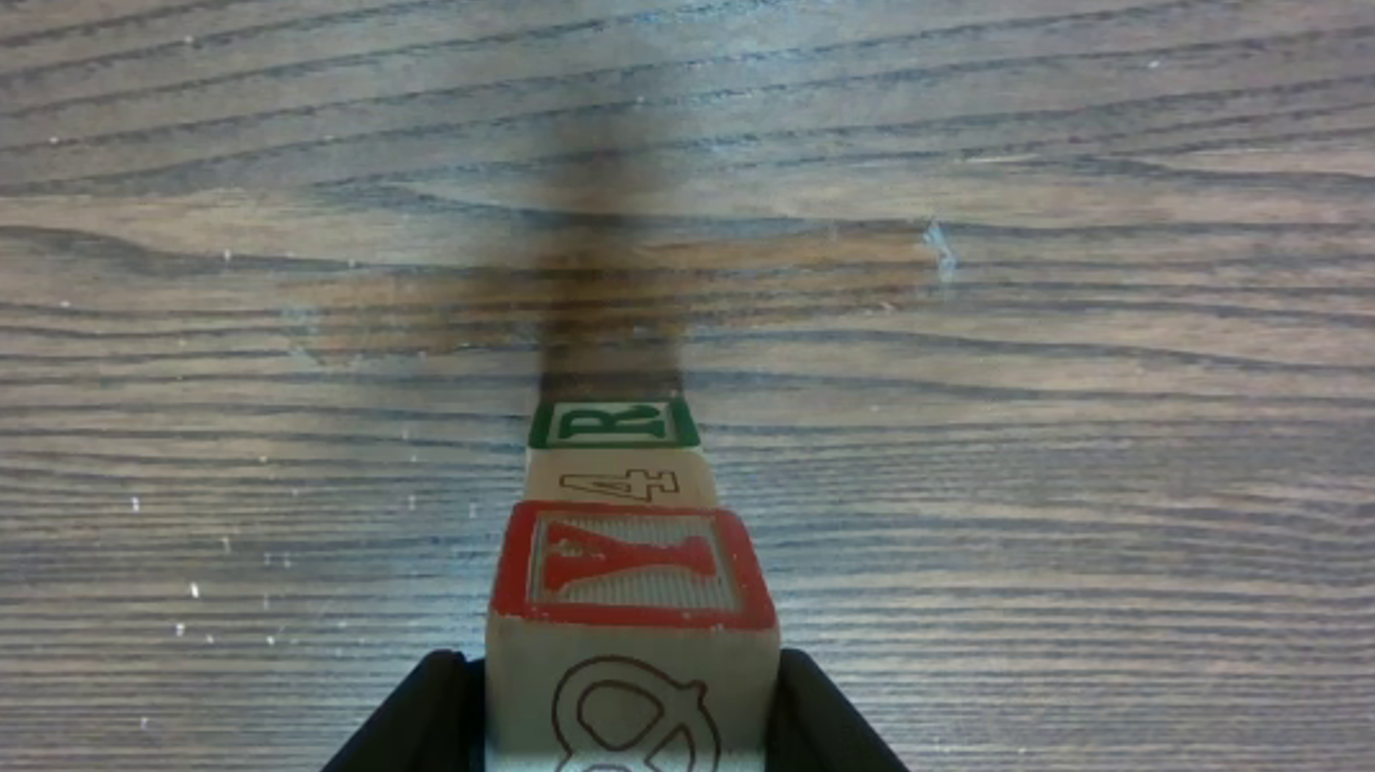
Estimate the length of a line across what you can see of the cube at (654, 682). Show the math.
Real size ≈ 3.0 cm
Opposite edges: (488, 680), (773, 684)
Size in the image = √((773 − 488)² + (684 − 680)²) = 285 px
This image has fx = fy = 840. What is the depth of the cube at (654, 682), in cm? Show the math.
Distance from the camera = focal length × real size / size in the image = 840 × 3.0 / 285 = 8.8 cm
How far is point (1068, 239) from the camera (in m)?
0.16
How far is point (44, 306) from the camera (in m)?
0.16
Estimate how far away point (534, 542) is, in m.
0.10
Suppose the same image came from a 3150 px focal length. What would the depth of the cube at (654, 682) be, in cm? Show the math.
Distance from the camera = focal length × real size / size in the image = 3150 × 3.0 / 285 = 33.2 cm
